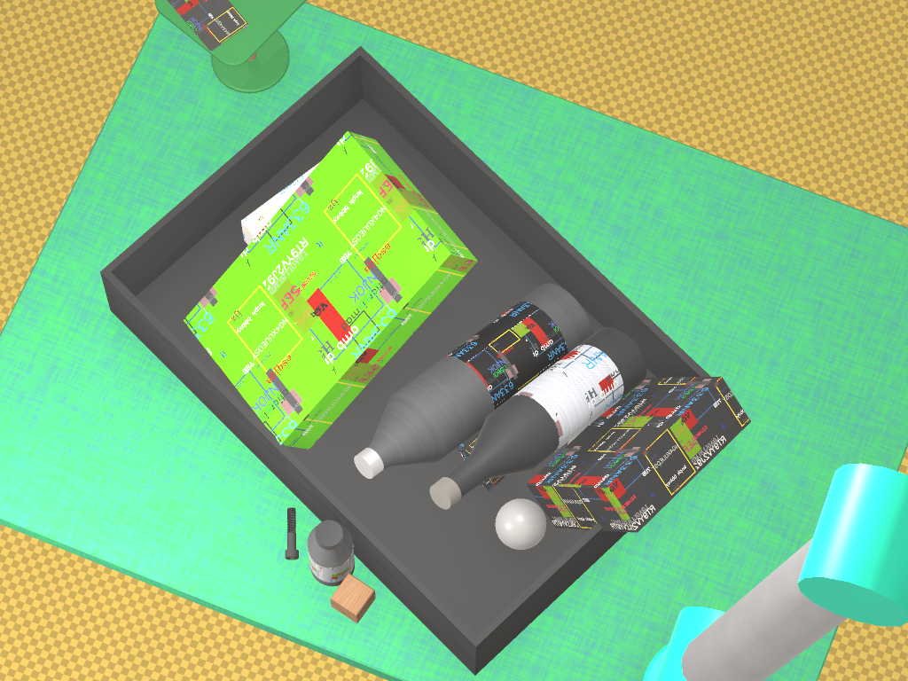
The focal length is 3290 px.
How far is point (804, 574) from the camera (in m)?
2.914
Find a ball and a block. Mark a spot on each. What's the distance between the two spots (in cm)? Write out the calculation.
Ball: at (520, 524), depth ≈ 362.0 cm
Block: at (353, 598), depth ≈ 361.3 cm
Gap in the image plane ≈ 20.1 cm
Depth gap = 362.0 - 361.3 = 0.7 cm
Distance = √(gap in the image plane² + depth gap²) = √(20.1² + 0.7²) = 20.1 cm
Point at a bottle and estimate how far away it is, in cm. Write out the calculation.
Pixel: (331, 552)
Opposite edges: (309, 555), (353, 550)
Size in pixels = √((353 - 309)² + (555 - 550)²) = 44 px
Real size ≈ 4.8 cm
Depth = focal length × real size / size in pixels = 3290 × 4.8 / 44 = 358.9 cm
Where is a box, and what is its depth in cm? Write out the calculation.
Pixel: (639, 454)
Opposite edges: (561, 528), (720, 377)
Size in pixels = √((720 - 561)² + (528 - 377)²) = 219 px
Real size ≈ 24.5 cm
Depth = focal length × real size / size in pixels = 3290 × 24.5 / 219 = 368.1 cm
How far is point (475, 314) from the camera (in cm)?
376.6
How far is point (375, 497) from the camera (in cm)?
368.8
